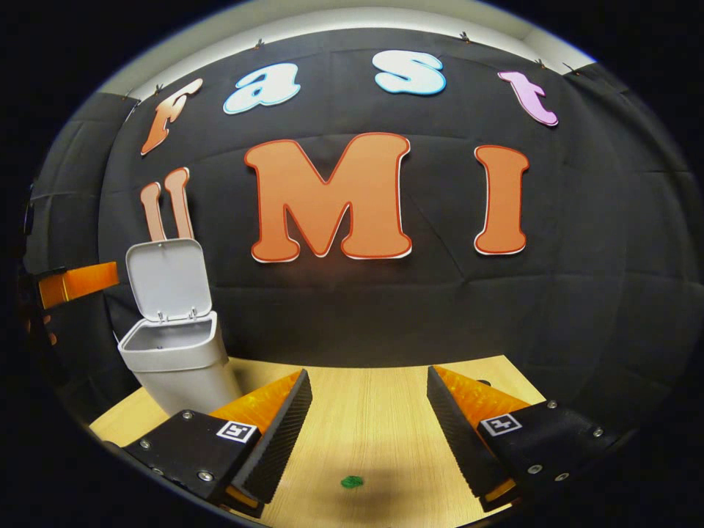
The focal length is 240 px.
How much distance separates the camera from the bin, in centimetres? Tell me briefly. The distance from the camera to the bin is 29.0 centimeters.
